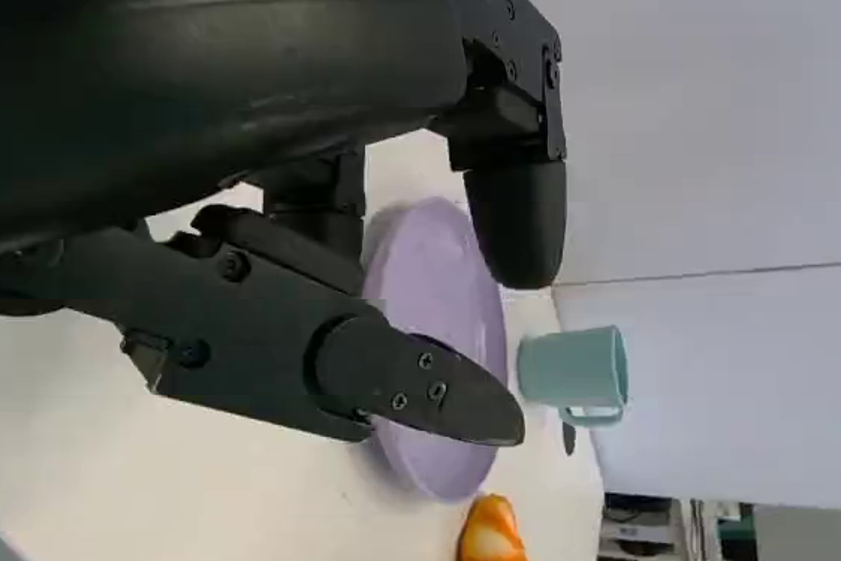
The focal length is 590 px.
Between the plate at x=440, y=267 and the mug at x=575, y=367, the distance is 20 cm.
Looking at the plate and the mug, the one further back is the mug.
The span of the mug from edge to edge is 12 cm.
